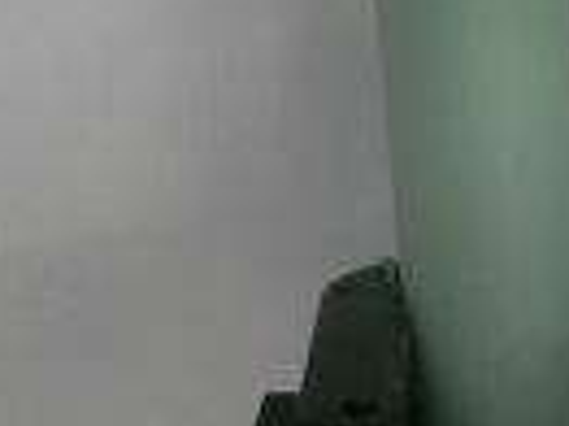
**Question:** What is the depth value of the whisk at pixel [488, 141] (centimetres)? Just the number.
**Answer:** 9

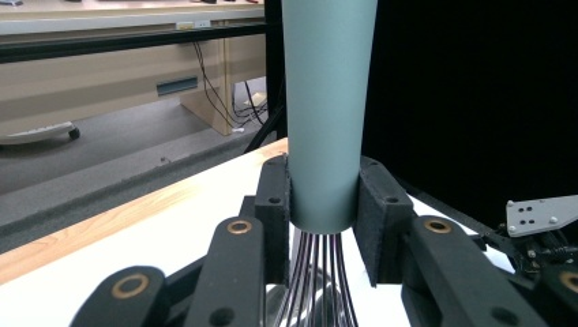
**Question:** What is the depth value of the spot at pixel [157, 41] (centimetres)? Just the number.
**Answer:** 99

